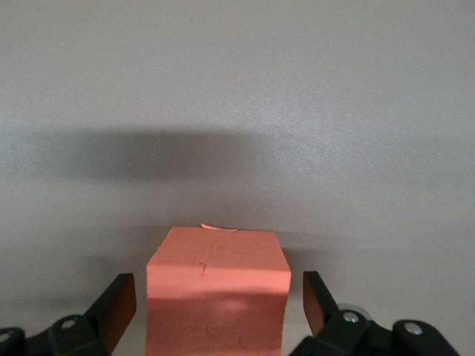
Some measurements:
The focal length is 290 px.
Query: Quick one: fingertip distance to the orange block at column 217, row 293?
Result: 4.4 centimeters
